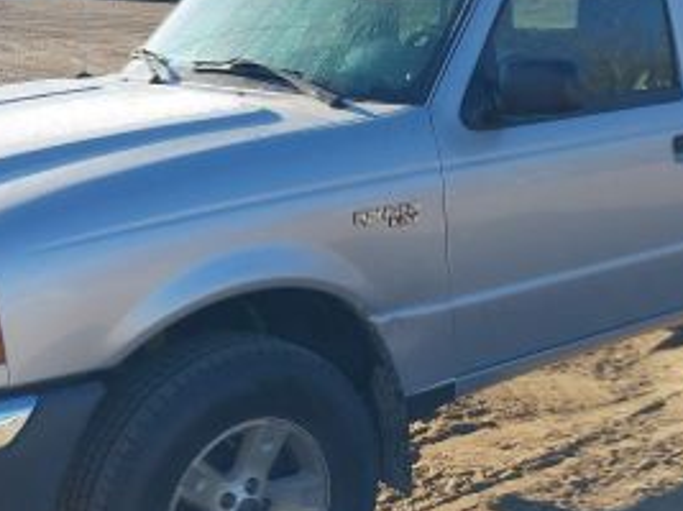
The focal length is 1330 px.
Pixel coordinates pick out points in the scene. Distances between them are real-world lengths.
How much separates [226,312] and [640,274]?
5.13ft

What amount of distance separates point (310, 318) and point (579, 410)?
1911 millimetres

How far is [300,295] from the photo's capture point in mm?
3769

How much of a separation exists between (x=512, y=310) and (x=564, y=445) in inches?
42.9

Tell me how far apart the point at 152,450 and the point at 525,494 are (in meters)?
1.78

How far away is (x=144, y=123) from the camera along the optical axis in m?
3.83

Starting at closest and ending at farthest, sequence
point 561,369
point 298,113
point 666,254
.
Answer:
1. point 298,113
2. point 666,254
3. point 561,369

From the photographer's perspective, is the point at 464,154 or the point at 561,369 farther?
the point at 561,369

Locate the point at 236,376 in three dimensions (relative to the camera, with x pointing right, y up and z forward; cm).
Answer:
(-27, -31, 340)

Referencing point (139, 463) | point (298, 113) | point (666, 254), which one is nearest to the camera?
point (139, 463)

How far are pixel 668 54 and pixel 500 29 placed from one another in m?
0.82

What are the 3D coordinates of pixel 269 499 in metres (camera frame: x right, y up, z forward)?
(-0.19, -0.66, 3.64)

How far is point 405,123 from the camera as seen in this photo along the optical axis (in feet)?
12.5

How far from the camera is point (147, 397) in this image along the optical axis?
130 inches

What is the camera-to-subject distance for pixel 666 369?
591 centimetres

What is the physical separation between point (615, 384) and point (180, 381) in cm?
287

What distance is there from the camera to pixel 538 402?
18.1ft

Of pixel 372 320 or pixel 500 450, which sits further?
pixel 500 450

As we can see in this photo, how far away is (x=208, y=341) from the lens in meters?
3.49

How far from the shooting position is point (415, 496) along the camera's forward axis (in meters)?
4.67

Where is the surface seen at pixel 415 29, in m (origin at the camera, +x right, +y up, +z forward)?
(0.23, 0.70, 4.11)

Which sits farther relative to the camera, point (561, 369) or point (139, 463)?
point (561, 369)

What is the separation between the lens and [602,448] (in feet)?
16.4
